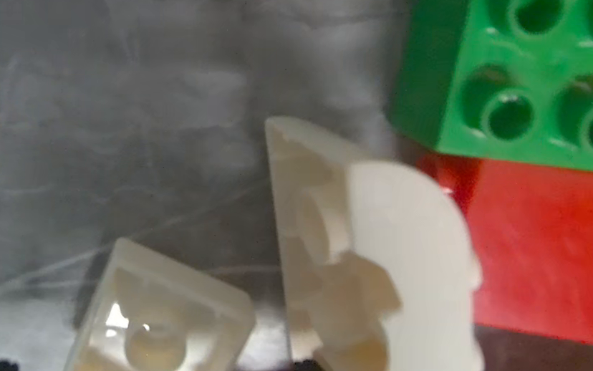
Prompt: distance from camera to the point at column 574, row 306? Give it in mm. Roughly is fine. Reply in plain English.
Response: The camera is 114mm from the point at column 574, row 306.

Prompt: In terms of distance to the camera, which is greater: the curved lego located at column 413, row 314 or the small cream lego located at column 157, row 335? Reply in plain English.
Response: It would be the small cream lego.

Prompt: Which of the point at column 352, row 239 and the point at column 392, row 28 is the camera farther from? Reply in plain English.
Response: The point at column 392, row 28, I'd say.

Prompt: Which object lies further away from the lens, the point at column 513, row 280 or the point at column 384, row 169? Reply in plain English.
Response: I think the point at column 513, row 280.

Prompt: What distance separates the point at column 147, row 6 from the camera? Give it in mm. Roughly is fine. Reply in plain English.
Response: 89mm.

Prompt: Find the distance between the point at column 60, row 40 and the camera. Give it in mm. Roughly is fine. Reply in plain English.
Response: 87mm from the camera.

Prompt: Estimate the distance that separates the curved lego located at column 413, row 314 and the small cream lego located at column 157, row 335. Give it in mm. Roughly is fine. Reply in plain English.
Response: approx 54mm

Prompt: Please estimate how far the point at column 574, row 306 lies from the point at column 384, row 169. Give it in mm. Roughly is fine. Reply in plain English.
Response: Around 59mm.

